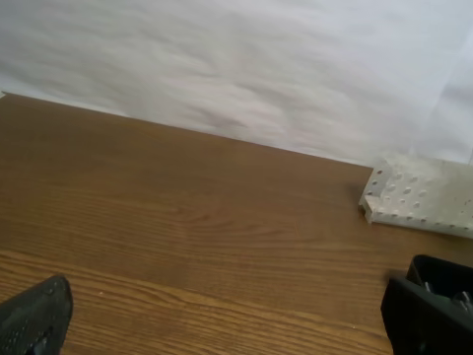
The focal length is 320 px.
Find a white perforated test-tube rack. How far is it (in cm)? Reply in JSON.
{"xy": [436, 195], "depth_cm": 43.9}
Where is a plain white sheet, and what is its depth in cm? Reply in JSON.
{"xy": [344, 80], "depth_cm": 56.1}
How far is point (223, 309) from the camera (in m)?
0.295
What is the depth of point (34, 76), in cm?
63.8
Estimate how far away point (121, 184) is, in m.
0.441
